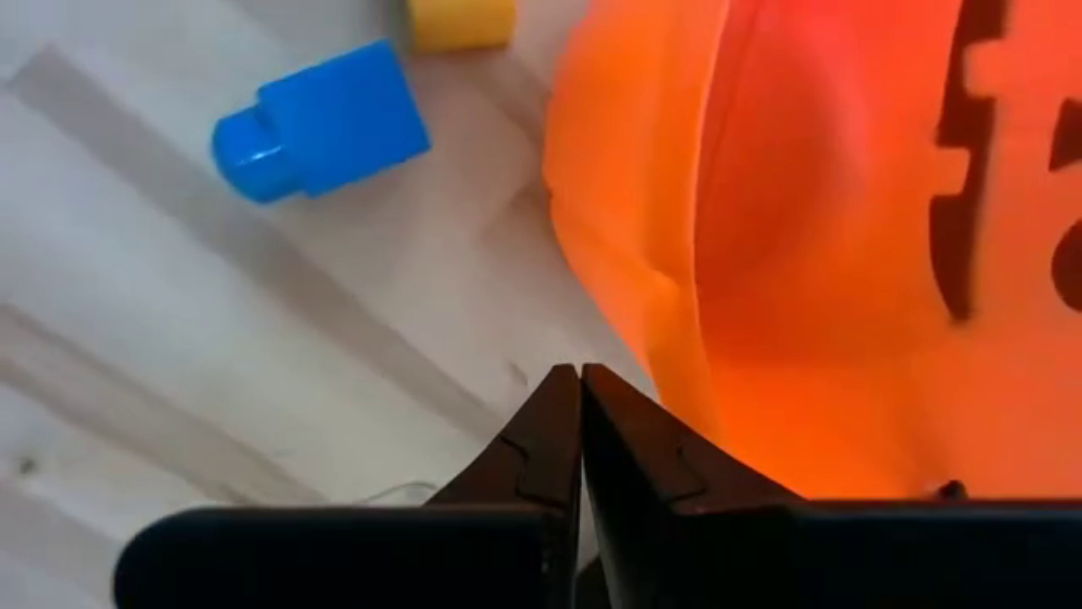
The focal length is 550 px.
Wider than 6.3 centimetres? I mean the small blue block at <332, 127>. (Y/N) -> N
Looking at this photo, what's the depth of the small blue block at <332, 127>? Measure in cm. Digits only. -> 15
